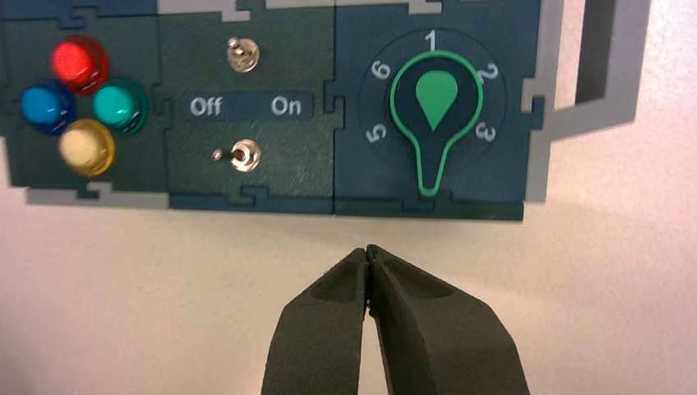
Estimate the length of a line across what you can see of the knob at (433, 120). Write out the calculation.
Real size ~ 3.8 cm
Opposite edges: (388, 95), (463, 137)
Size in pixels = sqrt((463 - 388)**2 + (137 - 95)**2) = 86 px
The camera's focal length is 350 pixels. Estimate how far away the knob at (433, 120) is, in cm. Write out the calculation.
Depth = focal length * real size / size in pixels = 350 * 3.8 / 86 = 15.5 cm
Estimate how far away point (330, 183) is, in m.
0.188
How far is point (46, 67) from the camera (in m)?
0.201
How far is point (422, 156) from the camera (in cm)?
16.1
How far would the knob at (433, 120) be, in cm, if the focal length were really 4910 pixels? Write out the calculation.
Depth = focal length * real size / size in pixels = 4910 * 3.8 / 86 = 217.0 cm
